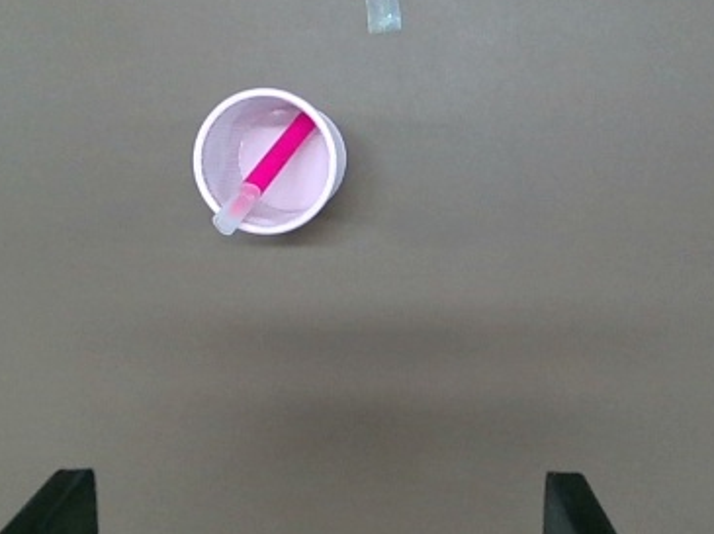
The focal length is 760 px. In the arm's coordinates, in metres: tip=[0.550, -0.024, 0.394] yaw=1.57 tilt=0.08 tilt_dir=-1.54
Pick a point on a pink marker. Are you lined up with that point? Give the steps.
Pink marker: at (229, 218)
Spot straight below the gripper: (399, 238)
Error right in the image ≈ -0.101 m
Error up in the image ≈ 0.026 m
Image right, in the arm's axes = (cos(yaw), sin(yaw)) = (cos(1.57), sin(1.57)) = (0.001, 1.000)
Image up, in the arm's axes = (-sin(yaw), cos(yaw)) = (-1.000, 0.001)
Move = error right * image right + error up * image up = -0.101 * (0.001, 1.000) + 0.026 * (-1.000, 0.001) = (-0.026, -0.101) m
New position = tip + move = (0.550, -0.024) + (-0.026, -0.101) = (0.524, -0.125) m
Length of the move = sqrt((-0.026)^2 + (-0.101)^2) = 0.104 m
Lined up (within 0.02 m)? 0.104 >= 0.02, so no
